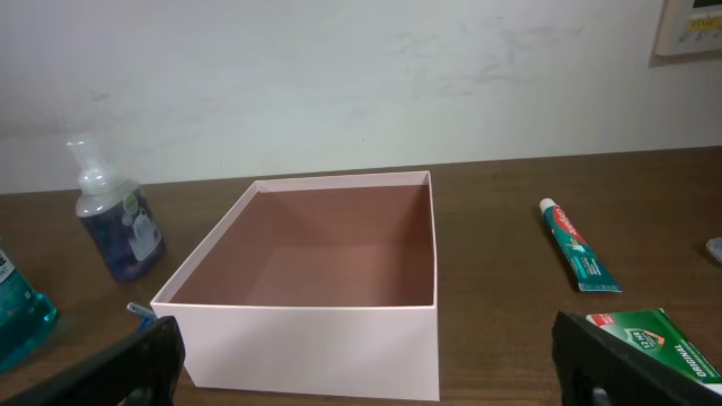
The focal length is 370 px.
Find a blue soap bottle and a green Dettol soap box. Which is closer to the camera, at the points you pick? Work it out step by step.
Blue soap bottle: pixel (114, 212), depth: about 40.4 cm
Green Dettol soap box: pixel (643, 327), depth: about 25.4 cm
Comparison: 25.4 < 40.4
Closer to the camera: green Dettol soap box
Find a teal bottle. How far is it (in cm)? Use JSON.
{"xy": [28, 311], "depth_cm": 35.2}
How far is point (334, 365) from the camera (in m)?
0.25
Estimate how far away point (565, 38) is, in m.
0.50
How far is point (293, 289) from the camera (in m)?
0.39
